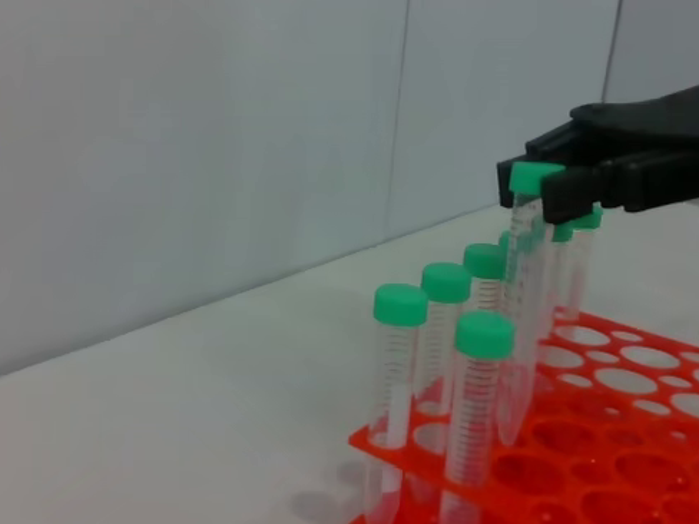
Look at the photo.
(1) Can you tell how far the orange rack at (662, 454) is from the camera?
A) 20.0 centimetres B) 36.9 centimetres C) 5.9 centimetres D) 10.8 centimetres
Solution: B
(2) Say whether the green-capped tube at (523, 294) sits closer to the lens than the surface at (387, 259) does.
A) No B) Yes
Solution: B
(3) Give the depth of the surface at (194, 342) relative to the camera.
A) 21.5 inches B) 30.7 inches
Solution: A
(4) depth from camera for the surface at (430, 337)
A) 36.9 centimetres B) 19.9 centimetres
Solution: A
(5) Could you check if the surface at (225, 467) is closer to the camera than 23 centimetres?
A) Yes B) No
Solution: B
